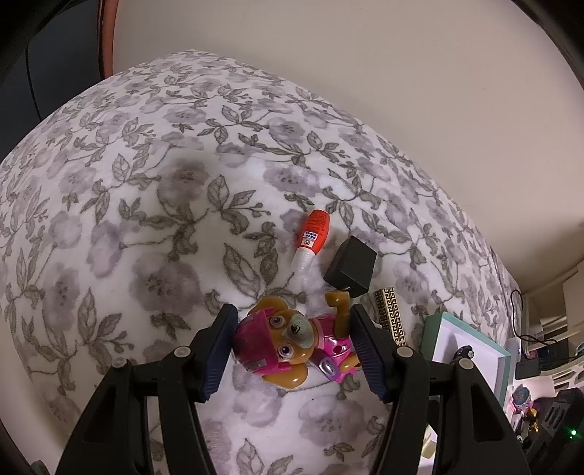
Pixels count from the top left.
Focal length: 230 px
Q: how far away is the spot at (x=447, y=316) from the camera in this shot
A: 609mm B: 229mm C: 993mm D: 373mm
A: B
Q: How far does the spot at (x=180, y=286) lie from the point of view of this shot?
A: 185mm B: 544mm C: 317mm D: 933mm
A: A
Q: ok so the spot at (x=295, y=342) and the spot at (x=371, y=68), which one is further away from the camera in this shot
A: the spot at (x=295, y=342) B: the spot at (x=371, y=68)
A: B
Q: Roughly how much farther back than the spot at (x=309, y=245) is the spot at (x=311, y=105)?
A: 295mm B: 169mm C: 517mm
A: B
